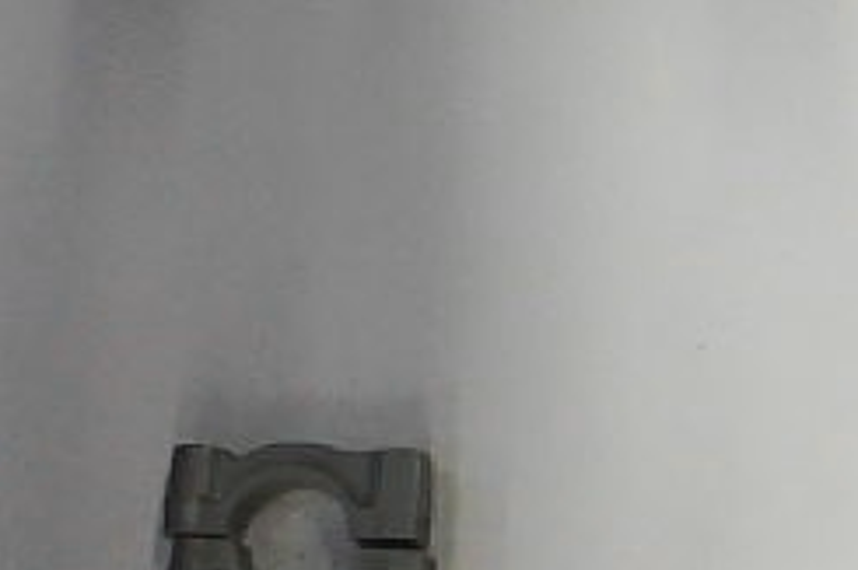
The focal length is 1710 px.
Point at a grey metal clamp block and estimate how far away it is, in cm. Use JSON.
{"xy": [383, 487], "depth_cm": 33.7}
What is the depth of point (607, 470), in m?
0.35
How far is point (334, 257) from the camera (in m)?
0.36
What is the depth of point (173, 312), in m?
0.36
